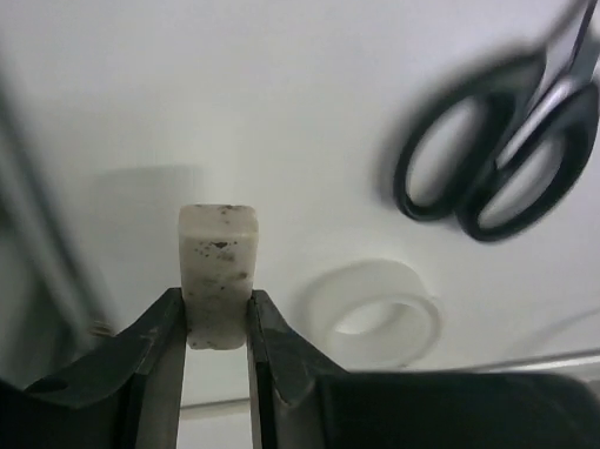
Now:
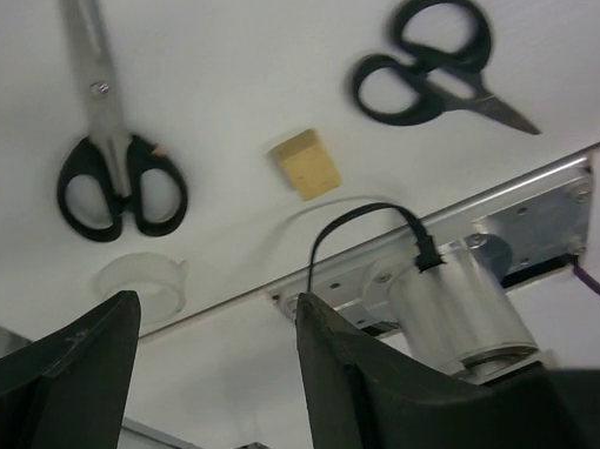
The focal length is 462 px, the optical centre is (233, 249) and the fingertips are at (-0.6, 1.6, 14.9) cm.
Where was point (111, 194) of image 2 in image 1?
[479, 158]
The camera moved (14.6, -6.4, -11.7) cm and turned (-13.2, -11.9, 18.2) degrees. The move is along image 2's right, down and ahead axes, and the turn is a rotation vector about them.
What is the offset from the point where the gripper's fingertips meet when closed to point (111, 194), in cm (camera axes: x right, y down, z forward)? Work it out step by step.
Same point in image 1: (479, 158)
Lens distortion: small
Corrected for the turn = (479, 158) rotated by (13.2, 11.9, -18.2) degrees = (581, -96)
Parallax in x = 581 - 111 = 470 px
Pixels from centre = 581 - 233 = 348 px
Depth = (focal length · move right - pixels from centre · move ahead) / parallax = (462 · 14.6 - 348 · (-11.7)) / 470 = (6745.2 - (-4071.6)) / 470 = 10816.8 / 470 = 23.0 cm
Right of the camera = (x - centre x) · depth / focal length = (111 - 233) · 23.0 / 462 = -6.1 cm
Down from the camera = (y - centre y) · depth / focal length = (194 - 249) · 23.0 / 462 = -2.7 cm
From the fingertips = (right, down, depth) - fingertips = (-6.1, -2.7, 23.0) - (-0.6, 1.6, 14.9) = (-5.5, -4.3, 8.1) cm
Would closing now pinch that exact spot? no
